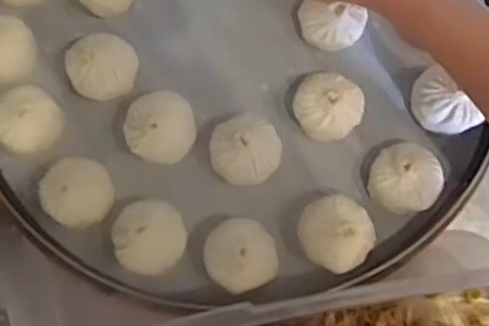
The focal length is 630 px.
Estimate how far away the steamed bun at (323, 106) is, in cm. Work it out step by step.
Edge pixels: (291, 106), (365, 106)
Real size ≈ 6.5 cm
Size in the image = 365 - 291 = 74 px
Depth = focal length · real size / size in the image = 630 · 6.5 / 74 = 55.3 cm
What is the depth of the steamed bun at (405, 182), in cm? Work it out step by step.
Edge pixels: (368, 177), (444, 177)
Real size ≈ 6.5 cm
Size in the image = 444 - 368 = 76 px
Depth = focal length · real size / size in the image = 630 · 6.5 / 76 = 53.9 cm
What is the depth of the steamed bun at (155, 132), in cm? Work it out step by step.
Edge pixels: (163, 90), (163, 164)
Real size ≈ 6.6 cm
Size in the image = 164 - 90 = 74 px
Depth = focal length · real size / size in the image = 630 · 6.6 / 74 = 56.2 cm
